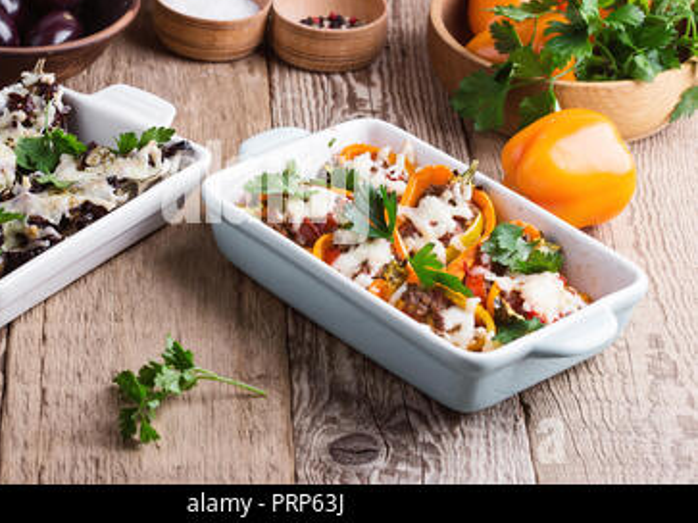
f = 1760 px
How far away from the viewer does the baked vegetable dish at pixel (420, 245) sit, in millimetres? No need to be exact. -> 949 mm
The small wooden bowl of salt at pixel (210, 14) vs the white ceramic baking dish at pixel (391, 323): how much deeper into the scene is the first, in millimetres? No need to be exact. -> 306 mm
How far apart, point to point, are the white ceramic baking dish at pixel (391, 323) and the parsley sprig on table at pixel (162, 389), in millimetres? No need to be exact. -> 122 mm
